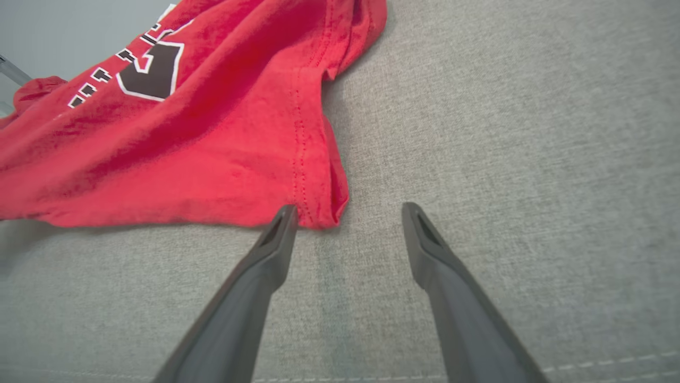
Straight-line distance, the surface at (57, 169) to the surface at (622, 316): 0.298 meters.
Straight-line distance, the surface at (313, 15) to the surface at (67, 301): 0.240 meters.
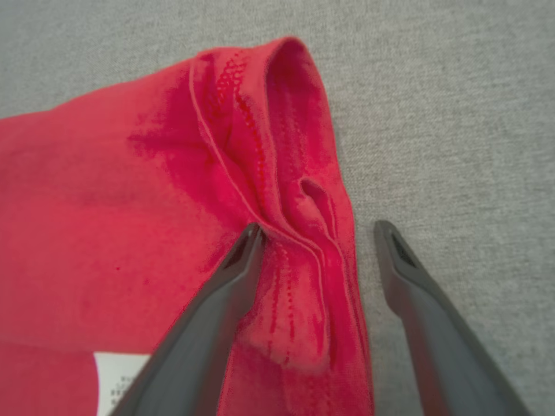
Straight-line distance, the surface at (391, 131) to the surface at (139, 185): 0.096 meters.
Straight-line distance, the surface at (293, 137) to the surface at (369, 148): 0.027 meters.
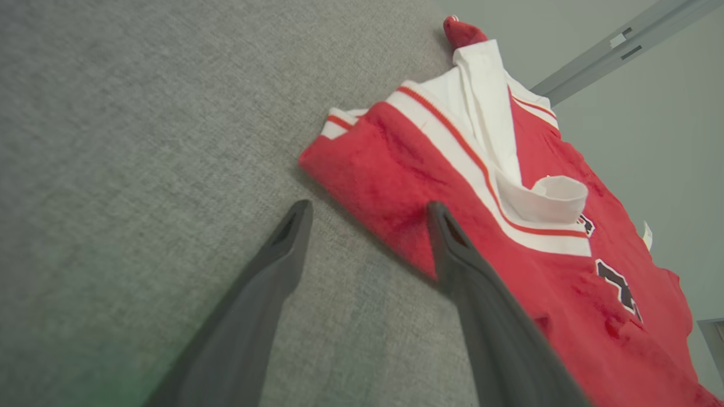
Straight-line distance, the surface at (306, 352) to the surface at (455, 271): 0.051 meters.
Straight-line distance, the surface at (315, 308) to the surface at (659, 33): 0.716 meters.
